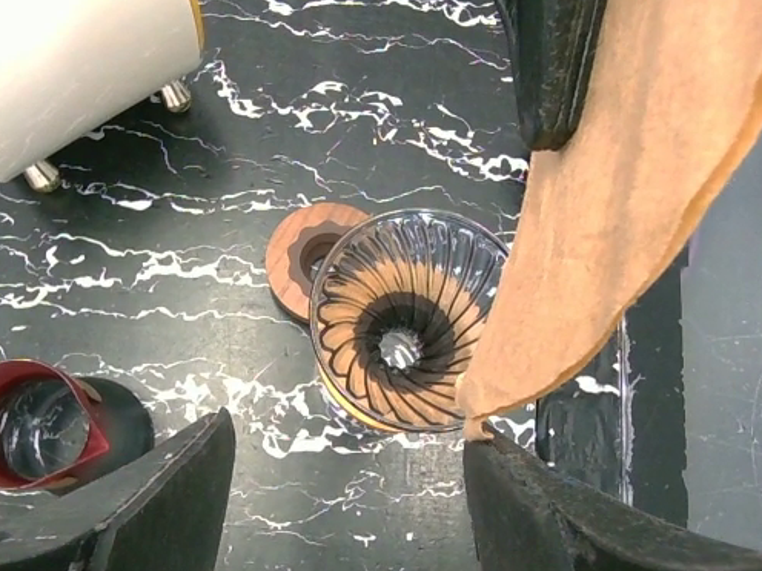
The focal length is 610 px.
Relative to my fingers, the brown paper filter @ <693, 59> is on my right.
